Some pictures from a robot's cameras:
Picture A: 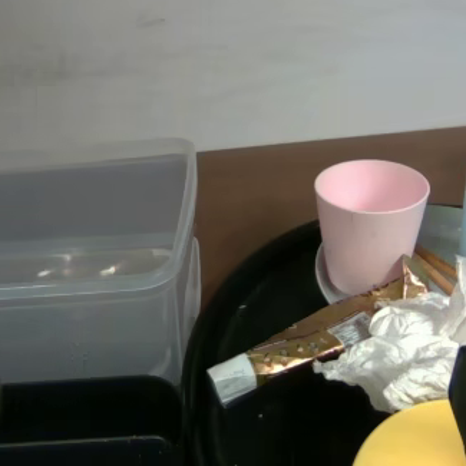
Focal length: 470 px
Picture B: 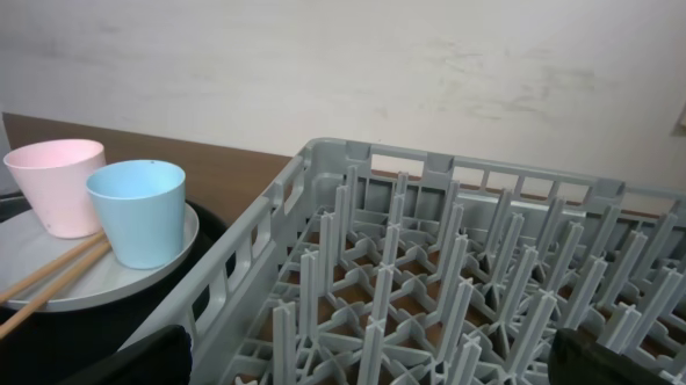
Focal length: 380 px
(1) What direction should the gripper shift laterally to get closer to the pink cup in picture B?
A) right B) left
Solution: B
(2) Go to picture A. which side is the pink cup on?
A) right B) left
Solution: A
